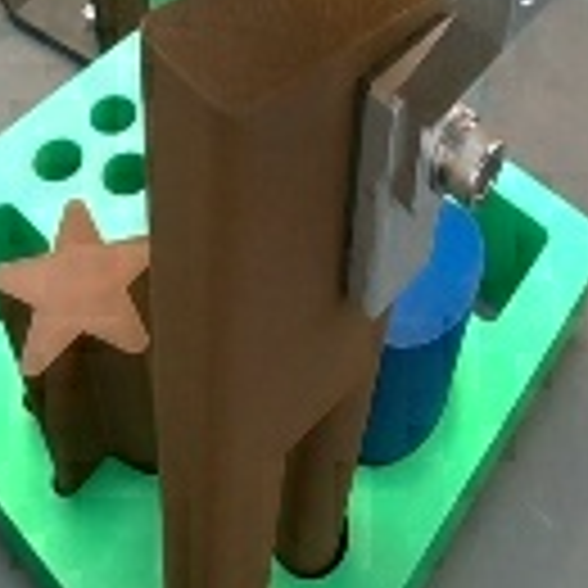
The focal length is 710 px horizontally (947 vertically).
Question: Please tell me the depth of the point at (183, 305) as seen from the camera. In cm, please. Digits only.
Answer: 13.0

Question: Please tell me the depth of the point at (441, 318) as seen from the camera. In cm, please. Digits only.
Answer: 21.5

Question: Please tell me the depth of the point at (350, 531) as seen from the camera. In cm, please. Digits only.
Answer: 23.1

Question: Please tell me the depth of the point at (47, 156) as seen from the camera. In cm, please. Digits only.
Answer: 31.4

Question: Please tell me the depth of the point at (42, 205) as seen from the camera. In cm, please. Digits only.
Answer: 29.3

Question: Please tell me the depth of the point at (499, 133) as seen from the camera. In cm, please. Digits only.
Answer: 41.2

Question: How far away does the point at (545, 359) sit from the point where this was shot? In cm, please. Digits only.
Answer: 28.1

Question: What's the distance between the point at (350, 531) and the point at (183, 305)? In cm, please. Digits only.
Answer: 12.3

